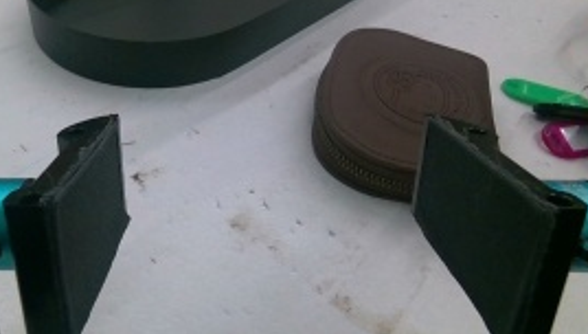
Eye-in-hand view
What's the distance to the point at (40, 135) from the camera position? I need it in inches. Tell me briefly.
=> Depth: 8.5 in.
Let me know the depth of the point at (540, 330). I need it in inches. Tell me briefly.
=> Approximately 3.3 in.
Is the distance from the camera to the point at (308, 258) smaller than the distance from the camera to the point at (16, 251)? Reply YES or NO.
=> NO
